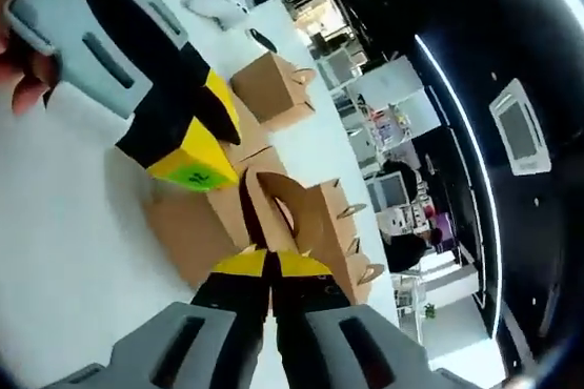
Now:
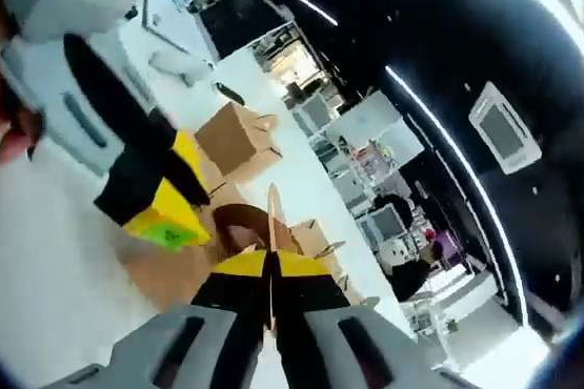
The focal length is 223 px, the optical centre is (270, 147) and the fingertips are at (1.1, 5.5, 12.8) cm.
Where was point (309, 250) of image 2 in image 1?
[333, 209]
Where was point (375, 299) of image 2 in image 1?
[378, 266]
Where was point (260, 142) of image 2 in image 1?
[297, 95]
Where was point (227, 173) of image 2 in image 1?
[262, 122]
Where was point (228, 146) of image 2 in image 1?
[265, 95]
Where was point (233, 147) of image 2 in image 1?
[270, 97]
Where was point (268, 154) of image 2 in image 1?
[303, 107]
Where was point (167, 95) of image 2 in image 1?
[201, 37]
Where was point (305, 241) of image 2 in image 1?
[330, 199]
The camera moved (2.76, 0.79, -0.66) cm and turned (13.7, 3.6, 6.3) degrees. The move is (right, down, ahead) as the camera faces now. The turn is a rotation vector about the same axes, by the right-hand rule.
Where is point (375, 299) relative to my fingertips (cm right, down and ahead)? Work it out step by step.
Same point in image 1: (378, 266)
Lens distortion: too large to triangulate
Estimated depth ~ 21.7 cm
Right of the camera ~ 13.7 cm
Down from the camera ~ 20.0 cm
Offset = (right, down, depth) - fingertips = (13.7, 20.0, 21.7) - (1.1, 5.5, 12.8) = (12.6, 14.5, 8.9) cm
Between the fingers? no
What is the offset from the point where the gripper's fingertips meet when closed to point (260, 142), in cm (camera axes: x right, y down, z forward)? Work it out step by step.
Same point in image 1: (297, 95)
Lens distortion: small
Without the rotation = (297, 95) rotated by (-13.7, -3.6, -6.3) degrees = (280, 147)
Shift in x = 280 - 260 = 20 px
Pixels from centre = 280 - 270 = 10 px
Depth = (focal length * move right - pixels from centre * move ahead) / shift = (223 * 2.76 - 10 * (-0.66)) / 20 = (615.48 - (-6.6)) / 20 = 622.08 / 20 = 31.1 cm
Right of the camera = (x - centre x) * depth / focal length = (260 - 270) * 31.1 / 223 = -1.4 cm
Down from the camera = (y - centre y) * depth / focal length = (142 - 147) * 31.1 / 223 = -0.7 cm
Offset = (right, down, depth) - fingertips = (-1.4, -0.7, 31.1) - (1.1, 5.5, 12.8) = (-2.5, -6.2, 18.3) cm
Between the fingers? no
